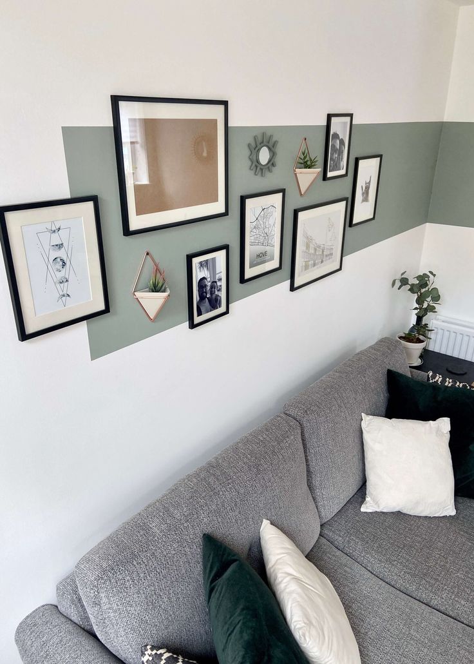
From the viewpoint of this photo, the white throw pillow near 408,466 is 2.77 m away.
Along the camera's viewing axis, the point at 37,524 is 2.26 m out.
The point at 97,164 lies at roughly 2.14 m from the camera.
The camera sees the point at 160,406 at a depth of 2.56 m.
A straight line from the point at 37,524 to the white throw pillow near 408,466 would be 1.47 m long.
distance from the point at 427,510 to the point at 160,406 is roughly 1.18 m
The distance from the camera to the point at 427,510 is 2.75 m.
